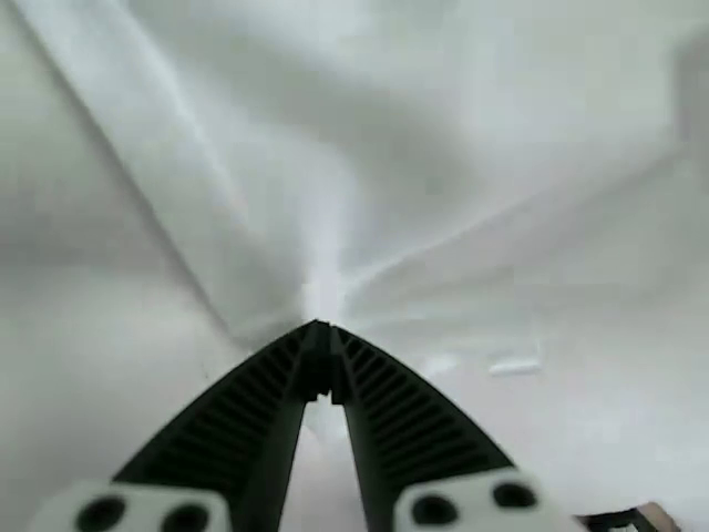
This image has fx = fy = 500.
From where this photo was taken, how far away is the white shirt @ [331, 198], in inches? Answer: 5.0 in or so.
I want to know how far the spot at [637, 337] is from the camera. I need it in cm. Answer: I'd estimate 16.0 cm.
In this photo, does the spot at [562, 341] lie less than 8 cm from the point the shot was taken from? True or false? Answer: false
